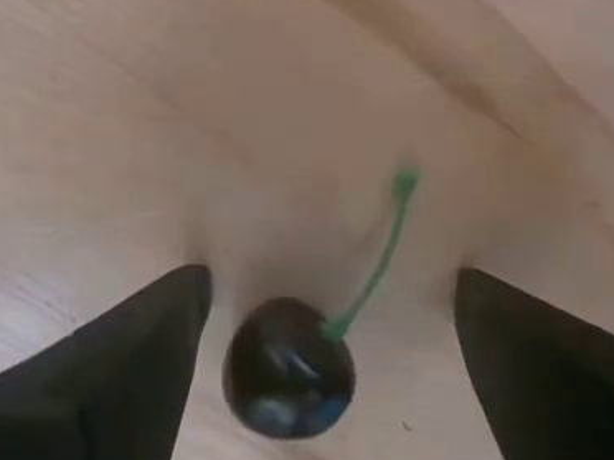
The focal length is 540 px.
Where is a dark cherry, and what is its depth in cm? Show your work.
Position in the image: (288, 368)
Endpoints: (239, 326), (335, 422)
Size in pixels = √((335 − 239)² + (422 − 326)²) = 136 px
Actual size ≈ 2.6 cm
Depth = focal length × actual size / size in pixels = 540 × 2.6 / 136 = 10.3 cm
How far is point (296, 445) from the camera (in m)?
0.117
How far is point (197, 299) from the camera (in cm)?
9.0
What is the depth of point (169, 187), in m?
0.097
